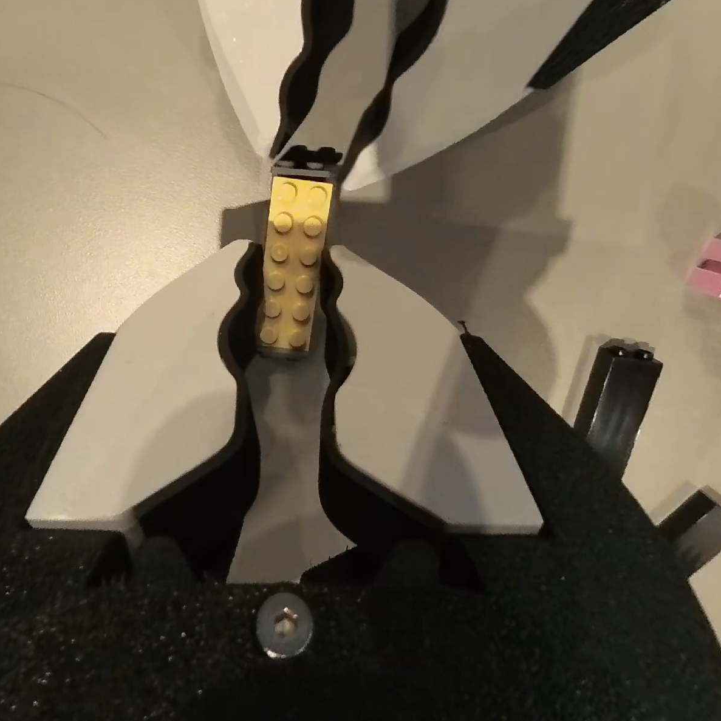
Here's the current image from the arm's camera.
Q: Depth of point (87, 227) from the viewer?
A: approx. 13.4 centimetres
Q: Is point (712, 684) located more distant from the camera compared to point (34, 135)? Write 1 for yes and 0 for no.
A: 0
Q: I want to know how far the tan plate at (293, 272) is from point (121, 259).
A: approx. 5.6 centimetres
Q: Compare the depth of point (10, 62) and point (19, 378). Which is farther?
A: point (19, 378)
